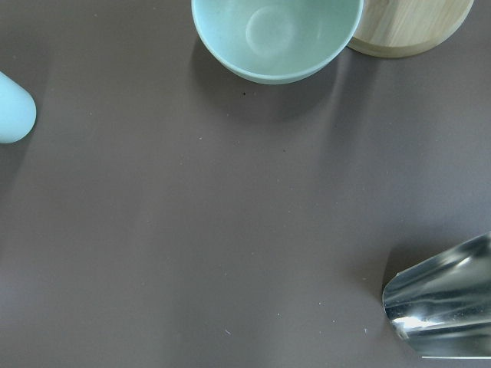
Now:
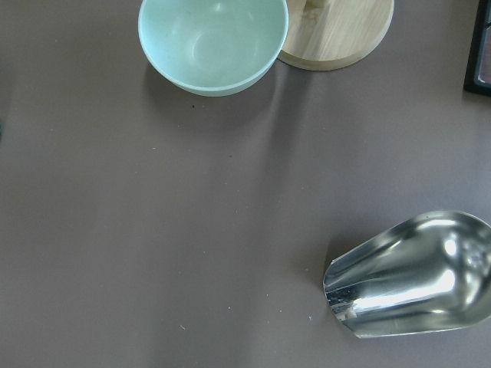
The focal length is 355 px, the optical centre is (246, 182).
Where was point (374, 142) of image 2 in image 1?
[446, 141]
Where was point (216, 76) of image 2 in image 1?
[272, 60]
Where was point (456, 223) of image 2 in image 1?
out of view
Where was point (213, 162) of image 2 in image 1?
[265, 157]
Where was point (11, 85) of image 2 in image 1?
[48, 63]
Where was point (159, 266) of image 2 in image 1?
[204, 266]
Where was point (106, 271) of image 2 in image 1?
[147, 268]
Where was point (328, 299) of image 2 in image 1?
[387, 313]
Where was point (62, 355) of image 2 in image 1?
[100, 354]
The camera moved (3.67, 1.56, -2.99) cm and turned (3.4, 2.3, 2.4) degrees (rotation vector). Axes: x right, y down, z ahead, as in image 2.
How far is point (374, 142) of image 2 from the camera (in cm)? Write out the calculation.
In image 1: (446, 141)
Lens distortion: small
Corrected for the turn = (446, 141) rotated by (-3.4, -2.3, -2.4) degrees = (425, 155)
Disparity in x = 425 - 374 = 51 px
Pixels from centre = 425 - 246 = 179 px
Depth = (focal length * move right - pixels from centre * move ahead) / disparity = (355 * 3.67 - 179 * (-2.99)) / 51 = (1302.85 - (-535.21)) / 51 = 1838.06 / 51 = 36.0 cm
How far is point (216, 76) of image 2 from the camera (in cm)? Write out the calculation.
In image 1: (272, 60)
Lens distortion: small
Corrected for the turn = (272, 60) rotated by (-3.4, -2.3, -2.4) degrees = (253, 83)
Disparity in x = 253 - 216 = 37 px
Pixels from centre = 253 - 246 = 7 px
Depth = (focal length * move right - pixels from centre * move ahead) / disparity = (355 * 3.67 - 7 * (-2.99)) / 37 = (1302.85 - (-20.93)) / 37 = 1323.78 / 37 = 35.8 cm
